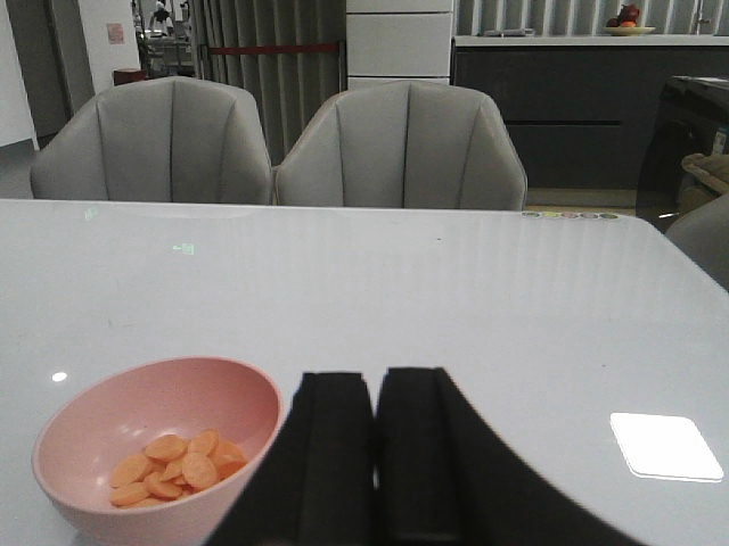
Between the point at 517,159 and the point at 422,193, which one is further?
the point at 422,193

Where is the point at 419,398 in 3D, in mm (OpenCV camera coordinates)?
(9, 26, 104)

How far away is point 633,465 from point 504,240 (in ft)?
1.33

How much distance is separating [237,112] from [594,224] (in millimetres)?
721

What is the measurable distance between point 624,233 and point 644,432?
1.382 ft

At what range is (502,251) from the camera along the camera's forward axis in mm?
702

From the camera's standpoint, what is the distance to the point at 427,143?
3.663 ft

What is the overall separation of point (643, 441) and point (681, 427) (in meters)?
0.04

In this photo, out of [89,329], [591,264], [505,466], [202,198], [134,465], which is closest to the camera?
[505,466]

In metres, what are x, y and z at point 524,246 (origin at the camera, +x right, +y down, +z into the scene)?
(0.199, -0.019, 0.717)

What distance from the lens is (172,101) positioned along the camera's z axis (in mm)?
1185

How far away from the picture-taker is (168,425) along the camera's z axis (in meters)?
0.37

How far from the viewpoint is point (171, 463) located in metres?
0.34

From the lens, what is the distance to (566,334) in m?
0.51

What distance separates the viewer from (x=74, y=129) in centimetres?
112.6

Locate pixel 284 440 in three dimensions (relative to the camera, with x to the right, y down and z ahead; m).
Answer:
(-0.013, 0.028, 0.088)

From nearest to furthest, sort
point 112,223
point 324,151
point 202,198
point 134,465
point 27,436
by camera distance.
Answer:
point 134,465 → point 27,436 → point 112,223 → point 324,151 → point 202,198

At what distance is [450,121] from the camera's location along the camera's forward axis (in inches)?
43.03

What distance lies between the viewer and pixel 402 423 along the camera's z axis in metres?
0.10

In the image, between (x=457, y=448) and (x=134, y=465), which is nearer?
(x=457, y=448)

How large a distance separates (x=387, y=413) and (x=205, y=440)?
291mm

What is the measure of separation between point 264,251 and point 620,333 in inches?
16.61

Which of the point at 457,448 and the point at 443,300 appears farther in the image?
the point at 443,300
